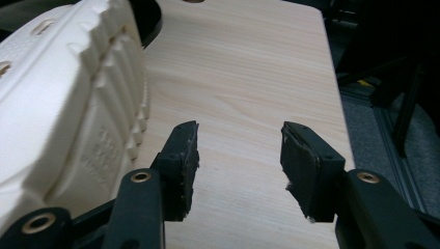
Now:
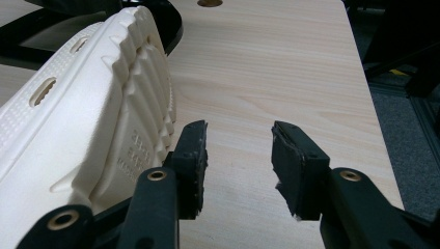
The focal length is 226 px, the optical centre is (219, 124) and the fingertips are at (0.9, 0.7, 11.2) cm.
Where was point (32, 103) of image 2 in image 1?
out of view
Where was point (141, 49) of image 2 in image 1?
[115, 39]
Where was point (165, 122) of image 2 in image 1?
[137, 119]
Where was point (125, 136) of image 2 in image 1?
[91, 132]
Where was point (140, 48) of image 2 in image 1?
[114, 38]
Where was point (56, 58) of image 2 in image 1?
[13, 40]
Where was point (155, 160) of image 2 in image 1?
[124, 158]
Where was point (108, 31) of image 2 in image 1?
[77, 16]
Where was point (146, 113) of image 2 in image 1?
[117, 108]
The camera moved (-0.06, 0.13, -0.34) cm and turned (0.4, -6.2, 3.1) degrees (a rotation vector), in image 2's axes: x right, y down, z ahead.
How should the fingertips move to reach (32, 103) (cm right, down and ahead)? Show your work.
In image 1: out of view, so can't triangulate
Estimated depth ≈ 10.6 cm
Right of the camera = (x − centre x) × depth ÷ focal length = (32 − 219) × 10.6 ÷ 226 = -8.8 cm
Down from the camera = (y − centre y) × depth ÷ focal length = (103 − 124) × 10.6 ÷ 226 = -1.0 cm
From the fingertips = (right, down, depth) − fingertips = (-8.8, -1.0, 10.6) − (0.9, 0.7, 11.2) = (-9.7, -1.7, -0.6) cm
Between the fingers? no
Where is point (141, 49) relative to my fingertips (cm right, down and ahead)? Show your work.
In image 1: (115, 39)
Lens distortion: small
Without the rotation = (115, 39) rotated by (-0.4, 6.2, -3.1) degrees = (139, 49)
Parallax in x = 139 − 141 = -2 px, too small to triangulate
Estimated depth ≈ 15.2 cm
Right of the camera = (x − centre x) × depth ÷ focal length = (141 − 219) × 15.2 ÷ 226 = -5.2 cm
Down from the camera = (y − centre y) × depth ÷ focal length = (49 − 124) × 15.2 ÷ 226 = -5.0 cm
From the fingertips = (right, down, depth) − fingertips = (-5.2, -5.0, 15.2) − (0.9, 0.7, 11.2) = (-6.1, -5.7, 4.0) cm
Between the fingers? no
